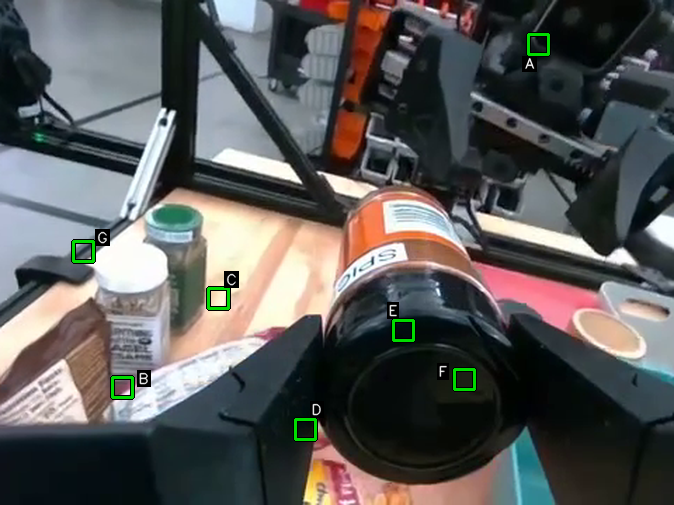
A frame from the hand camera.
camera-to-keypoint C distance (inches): 18.6
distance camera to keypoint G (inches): 19.6
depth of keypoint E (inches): 3.3
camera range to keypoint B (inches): 13.3
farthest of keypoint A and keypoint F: keypoint A
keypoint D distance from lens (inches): 3.4
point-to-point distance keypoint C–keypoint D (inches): 15.9
